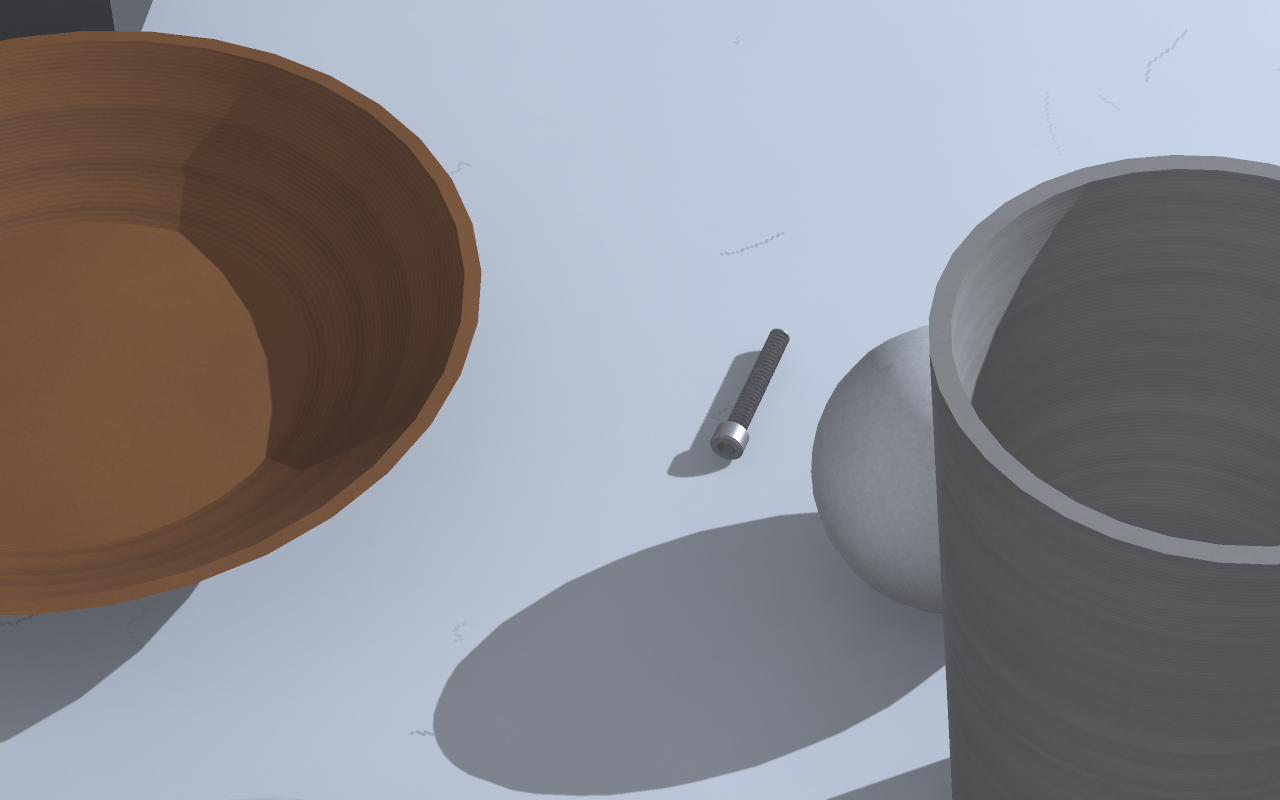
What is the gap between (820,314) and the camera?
561 millimetres

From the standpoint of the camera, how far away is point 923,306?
22.15 inches

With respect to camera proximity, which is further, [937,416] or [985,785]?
[985,785]

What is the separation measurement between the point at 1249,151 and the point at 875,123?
0.074 metres

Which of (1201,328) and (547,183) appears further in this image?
(547,183)

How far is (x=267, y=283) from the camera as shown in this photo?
22.10 inches

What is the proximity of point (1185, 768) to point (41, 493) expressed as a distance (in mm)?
217

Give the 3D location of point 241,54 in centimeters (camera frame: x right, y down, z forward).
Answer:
(-7.7, -6.7, 57.6)

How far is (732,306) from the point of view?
56.3cm

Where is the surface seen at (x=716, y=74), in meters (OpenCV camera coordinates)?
(0.016, -0.067, 0.611)

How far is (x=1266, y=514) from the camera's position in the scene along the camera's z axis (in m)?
0.453

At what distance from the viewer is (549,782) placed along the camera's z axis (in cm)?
48.4

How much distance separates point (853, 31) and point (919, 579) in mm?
172

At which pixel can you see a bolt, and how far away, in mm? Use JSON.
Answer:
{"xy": [749, 399], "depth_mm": 539}

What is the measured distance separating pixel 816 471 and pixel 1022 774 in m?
0.085

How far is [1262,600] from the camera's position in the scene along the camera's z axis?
0.374m

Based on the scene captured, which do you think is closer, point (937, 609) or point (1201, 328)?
point (1201, 328)

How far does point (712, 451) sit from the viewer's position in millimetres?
536
